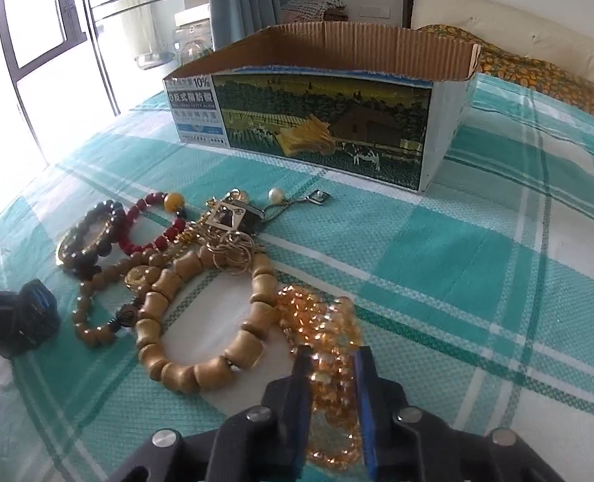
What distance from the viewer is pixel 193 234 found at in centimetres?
20.0

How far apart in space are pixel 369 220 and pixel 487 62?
1878 mm

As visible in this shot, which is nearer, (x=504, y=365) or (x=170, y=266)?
(x=504, y=365)

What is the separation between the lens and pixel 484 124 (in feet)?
0.959

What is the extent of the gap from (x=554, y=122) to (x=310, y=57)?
0.363 meters

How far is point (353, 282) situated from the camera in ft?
0.541

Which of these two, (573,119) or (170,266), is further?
(573,119)

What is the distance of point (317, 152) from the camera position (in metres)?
0.238

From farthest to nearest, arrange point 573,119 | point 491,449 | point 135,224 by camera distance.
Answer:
point 573,119 > point 135,224 > point 491,449

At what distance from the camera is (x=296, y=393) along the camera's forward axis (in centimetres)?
8.6

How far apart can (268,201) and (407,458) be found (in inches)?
7.49

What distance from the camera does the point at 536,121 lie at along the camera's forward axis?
0.309 m

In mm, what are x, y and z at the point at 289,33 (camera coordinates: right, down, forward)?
(-19, -288, 360)

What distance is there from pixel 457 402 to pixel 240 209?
163 millimetres

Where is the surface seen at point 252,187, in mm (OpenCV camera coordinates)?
(-35, -42, 241)

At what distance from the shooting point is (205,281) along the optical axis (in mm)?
178

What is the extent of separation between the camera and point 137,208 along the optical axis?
240mm

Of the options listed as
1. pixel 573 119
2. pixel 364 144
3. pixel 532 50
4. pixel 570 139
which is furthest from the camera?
pixel 532 50

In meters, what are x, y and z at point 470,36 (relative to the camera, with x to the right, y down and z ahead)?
(1.022, -1.338, 1.417)

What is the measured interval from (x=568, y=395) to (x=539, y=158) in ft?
0.801

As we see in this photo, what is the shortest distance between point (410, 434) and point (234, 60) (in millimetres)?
426

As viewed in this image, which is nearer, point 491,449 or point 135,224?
point 491,449

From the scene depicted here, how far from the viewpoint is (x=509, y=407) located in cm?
10.1
